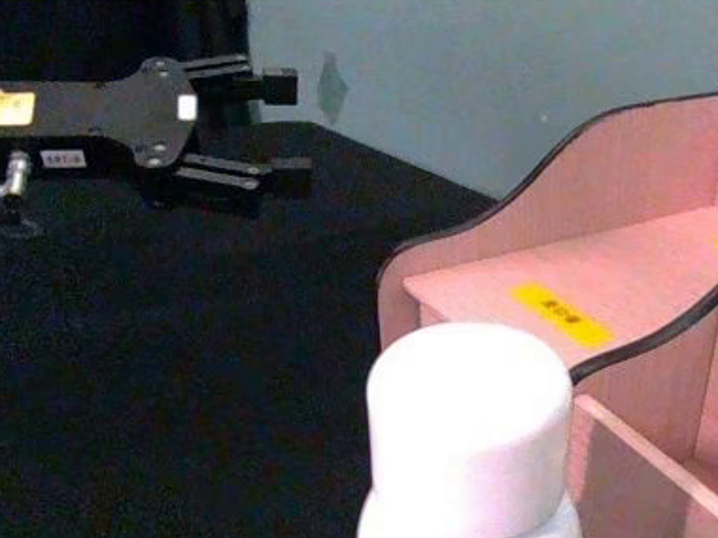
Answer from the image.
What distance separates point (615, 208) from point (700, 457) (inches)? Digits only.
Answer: 5.2
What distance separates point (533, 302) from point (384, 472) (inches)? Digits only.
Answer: 6.5
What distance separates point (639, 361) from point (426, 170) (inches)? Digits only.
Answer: 20.1
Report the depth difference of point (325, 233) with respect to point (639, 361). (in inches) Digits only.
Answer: 14.5
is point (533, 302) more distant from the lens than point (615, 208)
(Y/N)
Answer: N
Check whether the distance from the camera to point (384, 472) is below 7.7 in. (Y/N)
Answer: Y
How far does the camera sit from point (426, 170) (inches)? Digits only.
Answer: 27.9
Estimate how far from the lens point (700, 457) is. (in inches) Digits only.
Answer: 9.5
